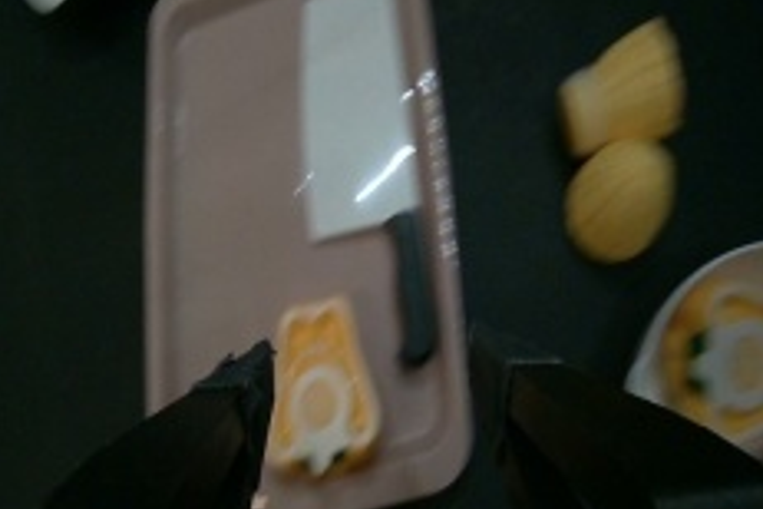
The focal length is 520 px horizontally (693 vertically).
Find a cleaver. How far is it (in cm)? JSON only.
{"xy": [361, 127], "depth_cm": 27.3}
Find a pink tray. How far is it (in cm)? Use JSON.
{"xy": [219, 173], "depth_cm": 28.3}
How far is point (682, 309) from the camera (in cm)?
21.1
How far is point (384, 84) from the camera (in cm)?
27.6
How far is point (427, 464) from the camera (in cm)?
22.7
